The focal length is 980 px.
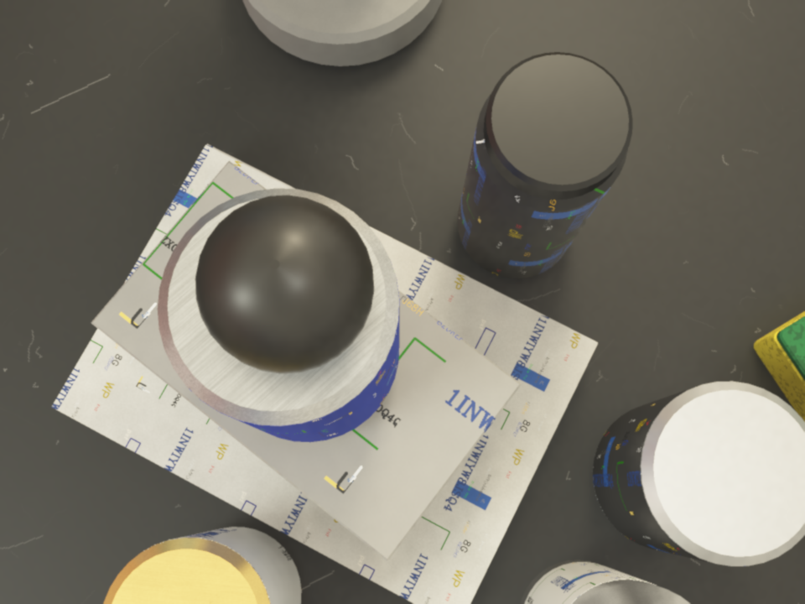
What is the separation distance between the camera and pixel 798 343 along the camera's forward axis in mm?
477

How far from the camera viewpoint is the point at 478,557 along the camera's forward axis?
46.4 centimetres

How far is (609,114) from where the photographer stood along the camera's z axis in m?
0.378

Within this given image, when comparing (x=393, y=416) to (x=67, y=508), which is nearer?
(x=393, y=416)

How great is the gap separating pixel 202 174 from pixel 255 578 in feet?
0.701

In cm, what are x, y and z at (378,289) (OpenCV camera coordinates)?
(-0.7, -0.4, 29.8)

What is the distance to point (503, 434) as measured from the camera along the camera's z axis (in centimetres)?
47.5

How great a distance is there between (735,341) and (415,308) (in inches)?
7.94

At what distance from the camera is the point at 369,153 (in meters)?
0.535

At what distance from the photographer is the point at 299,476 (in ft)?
1.298

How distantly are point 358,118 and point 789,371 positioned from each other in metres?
0.260

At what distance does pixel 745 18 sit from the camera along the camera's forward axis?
0.551 metres

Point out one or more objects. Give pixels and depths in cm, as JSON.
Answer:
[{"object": "ball", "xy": [284, 283], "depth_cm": 24.8}, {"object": "can", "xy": [707, 474], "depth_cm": 39.5}]

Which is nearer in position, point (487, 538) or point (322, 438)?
point (322, 438)

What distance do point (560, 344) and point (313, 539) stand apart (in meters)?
0.152

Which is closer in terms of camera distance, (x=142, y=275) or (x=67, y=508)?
(x=142, y=275)

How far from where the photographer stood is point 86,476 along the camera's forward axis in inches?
19.77

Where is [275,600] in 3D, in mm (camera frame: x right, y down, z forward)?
(-51, 119, 392)
